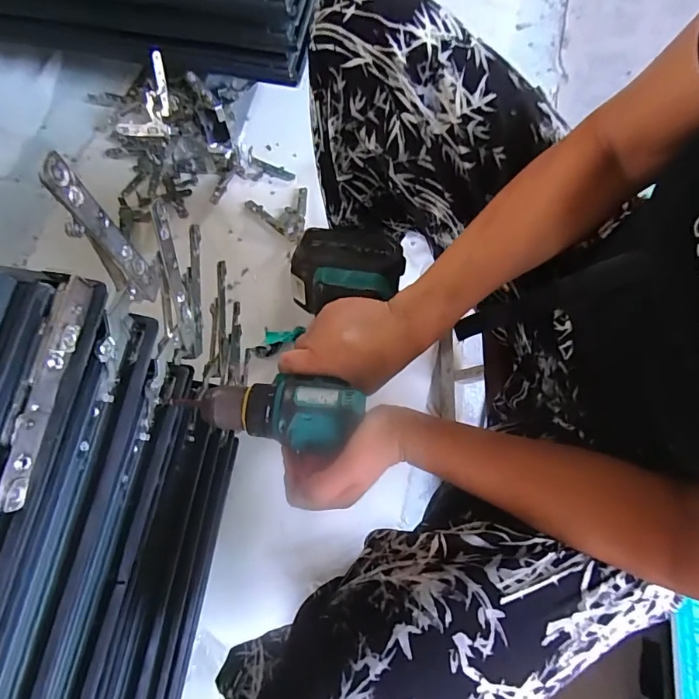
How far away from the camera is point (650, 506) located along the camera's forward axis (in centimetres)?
28.9

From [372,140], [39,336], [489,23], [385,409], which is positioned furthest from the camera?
[489,23]

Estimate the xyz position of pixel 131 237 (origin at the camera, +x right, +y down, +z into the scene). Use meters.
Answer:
(-0.450, -0.226, 0.942)

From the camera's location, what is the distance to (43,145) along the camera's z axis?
3.509 ft

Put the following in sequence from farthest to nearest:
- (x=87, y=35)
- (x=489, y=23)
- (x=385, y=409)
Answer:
(x=489, y=23) > (x=87, y=35) > (x=385, y=409)

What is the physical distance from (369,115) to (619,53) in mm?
1008

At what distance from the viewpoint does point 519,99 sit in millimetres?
434

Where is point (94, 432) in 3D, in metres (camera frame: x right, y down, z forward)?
(-0.190, 0.063, 0.328)

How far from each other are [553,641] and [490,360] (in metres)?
0.388

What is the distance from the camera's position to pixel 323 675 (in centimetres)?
25.2

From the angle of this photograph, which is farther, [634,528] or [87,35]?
[87,35]

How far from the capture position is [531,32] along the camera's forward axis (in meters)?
1.163

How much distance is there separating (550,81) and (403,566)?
3.882ft

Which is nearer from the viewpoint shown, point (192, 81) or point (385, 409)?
point (385, 409)

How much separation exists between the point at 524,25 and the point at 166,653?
146.6 cm

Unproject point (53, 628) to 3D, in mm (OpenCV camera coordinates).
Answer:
(-209, 198, 300)

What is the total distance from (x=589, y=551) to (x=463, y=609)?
111 mm

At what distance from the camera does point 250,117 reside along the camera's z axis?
1024 millimetres

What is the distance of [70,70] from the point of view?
3.573ft

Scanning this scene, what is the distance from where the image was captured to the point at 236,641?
0.643 metres

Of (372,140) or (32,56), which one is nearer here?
(372,140)

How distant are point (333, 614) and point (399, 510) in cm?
48.2

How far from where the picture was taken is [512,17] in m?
1.270
